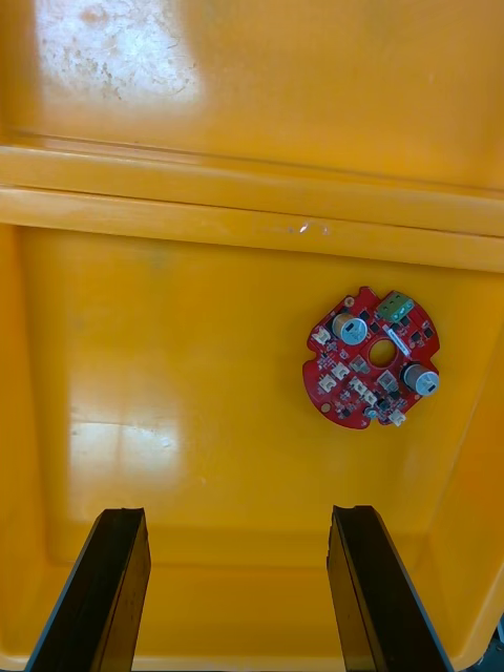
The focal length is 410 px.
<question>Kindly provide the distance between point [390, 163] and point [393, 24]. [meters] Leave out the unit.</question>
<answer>0.065</answer>
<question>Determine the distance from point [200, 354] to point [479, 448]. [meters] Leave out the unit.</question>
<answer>0.204</answer>
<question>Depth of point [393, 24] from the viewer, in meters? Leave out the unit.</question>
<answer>0.202</answer>
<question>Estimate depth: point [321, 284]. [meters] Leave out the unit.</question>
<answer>0.249</answer>
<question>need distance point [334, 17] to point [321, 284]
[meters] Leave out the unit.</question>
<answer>0.135</answer>
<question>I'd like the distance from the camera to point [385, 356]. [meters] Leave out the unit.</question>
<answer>0.264</answer>
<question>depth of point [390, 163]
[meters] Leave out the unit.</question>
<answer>0.226</answer>
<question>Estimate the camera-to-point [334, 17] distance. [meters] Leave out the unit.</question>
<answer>0.200</answer>
